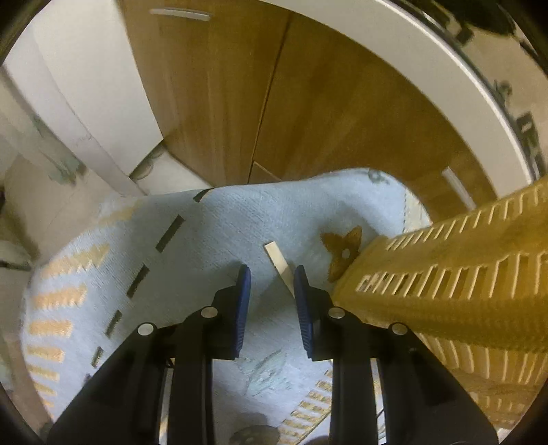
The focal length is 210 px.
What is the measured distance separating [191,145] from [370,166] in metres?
0.531

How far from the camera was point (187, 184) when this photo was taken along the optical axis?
826 millimetres

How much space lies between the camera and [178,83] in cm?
32.9

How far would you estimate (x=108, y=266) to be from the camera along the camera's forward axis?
0.111m

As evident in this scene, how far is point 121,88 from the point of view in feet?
1.137

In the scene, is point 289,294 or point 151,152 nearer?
point 289,294

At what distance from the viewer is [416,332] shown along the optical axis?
0.202 ft

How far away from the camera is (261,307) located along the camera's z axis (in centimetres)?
12.4

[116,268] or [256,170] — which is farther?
[256,170]

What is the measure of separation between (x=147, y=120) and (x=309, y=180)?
63.9 cm

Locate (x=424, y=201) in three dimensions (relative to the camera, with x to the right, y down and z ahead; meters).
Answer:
(0.204, -0.029, 0.230)

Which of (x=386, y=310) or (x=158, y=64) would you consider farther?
(x=158, y=64)

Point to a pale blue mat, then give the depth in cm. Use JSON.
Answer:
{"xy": [205, 246], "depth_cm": 12.7}

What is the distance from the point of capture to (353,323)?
0.229 feet

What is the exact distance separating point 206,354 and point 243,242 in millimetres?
82

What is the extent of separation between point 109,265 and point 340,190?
17.8 centimetres

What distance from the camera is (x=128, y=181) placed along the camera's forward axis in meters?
0.624

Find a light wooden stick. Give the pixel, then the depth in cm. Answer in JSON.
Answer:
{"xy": [278, 261], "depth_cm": 13.2}

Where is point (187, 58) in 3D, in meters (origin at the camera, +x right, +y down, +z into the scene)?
(-0.143, -0.276, 0.252)
